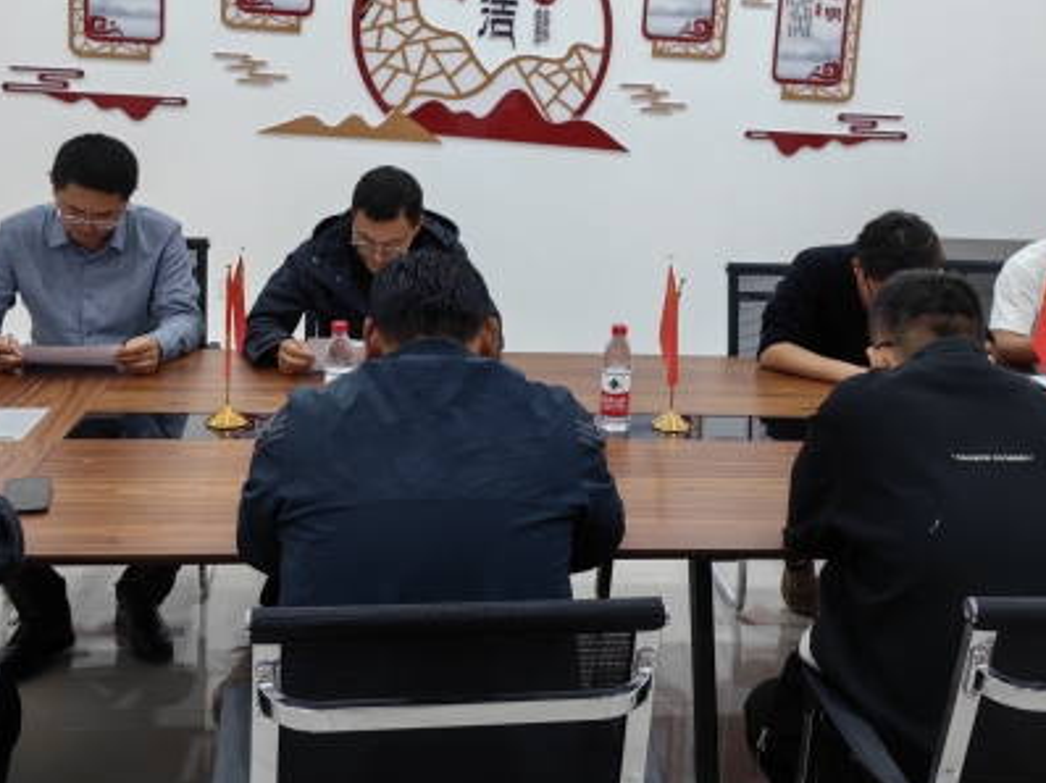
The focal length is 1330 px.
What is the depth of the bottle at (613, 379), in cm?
280.4
